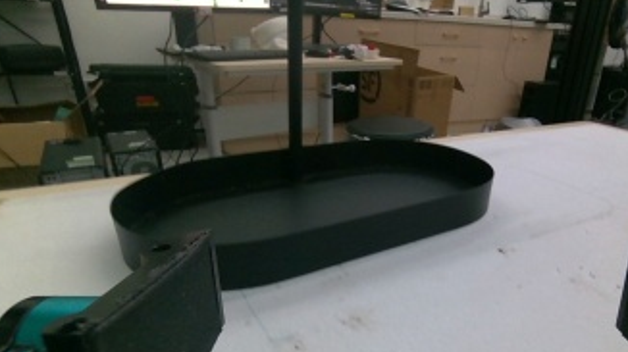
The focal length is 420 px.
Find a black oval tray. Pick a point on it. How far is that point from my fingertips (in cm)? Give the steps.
Where the fingertips would meet: pixel (413, 252), depth ≈ 11.4 cm
Black oval tray: pixel (301, 210), depth ≈ 33.5 cm
Forward = object depth - fingertip depth = 33.5 - 11.4 = 22.1 cm
Right of the fingertips ≈ -7.1 cm
Down from the fingertips ≈ -1.9 cm
Straight-line distance = √(forward² + right² + down²) = √(22.1² + (-7.1)² + (-1.9)²) = 23.3 cm
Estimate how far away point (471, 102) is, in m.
3.164
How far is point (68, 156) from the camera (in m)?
1.330
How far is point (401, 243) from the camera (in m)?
0.294
